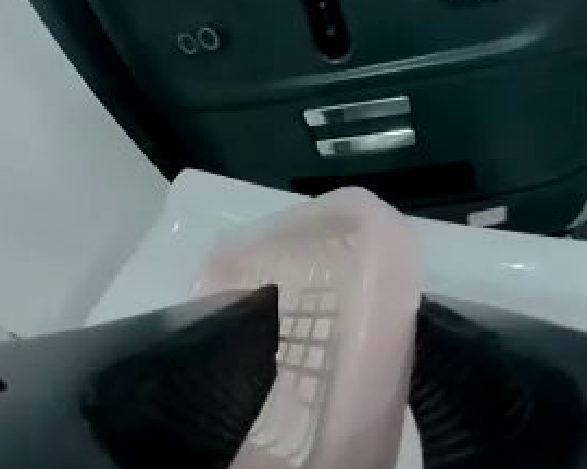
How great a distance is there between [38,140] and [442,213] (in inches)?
17.69

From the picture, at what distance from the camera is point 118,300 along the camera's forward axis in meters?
0.19

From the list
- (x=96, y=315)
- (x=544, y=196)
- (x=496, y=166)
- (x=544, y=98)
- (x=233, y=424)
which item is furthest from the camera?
(x=544, y=196)

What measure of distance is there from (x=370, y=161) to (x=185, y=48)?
21.1cm

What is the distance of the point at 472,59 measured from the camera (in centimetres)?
20.1

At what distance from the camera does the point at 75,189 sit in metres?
0.32

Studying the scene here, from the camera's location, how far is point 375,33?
7.97 inches

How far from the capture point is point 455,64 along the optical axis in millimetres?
208

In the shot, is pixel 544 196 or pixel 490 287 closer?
pixel 490 287

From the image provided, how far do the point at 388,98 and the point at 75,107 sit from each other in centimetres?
30.6

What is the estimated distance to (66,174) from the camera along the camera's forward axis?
309 millimetres

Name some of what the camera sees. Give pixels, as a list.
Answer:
- pink lattice soap dish (318, 376)

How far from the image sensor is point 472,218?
39.2 centimetres

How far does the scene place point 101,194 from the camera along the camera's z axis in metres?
0.35

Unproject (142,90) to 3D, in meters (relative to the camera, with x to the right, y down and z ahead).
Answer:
(-0.181, -0.156, 0.345)

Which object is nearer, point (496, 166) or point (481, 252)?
point (481, 252)

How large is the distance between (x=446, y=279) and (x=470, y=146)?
0.694 feet

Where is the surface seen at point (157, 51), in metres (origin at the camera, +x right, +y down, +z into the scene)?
(-0.140, -0.169, 0.279)
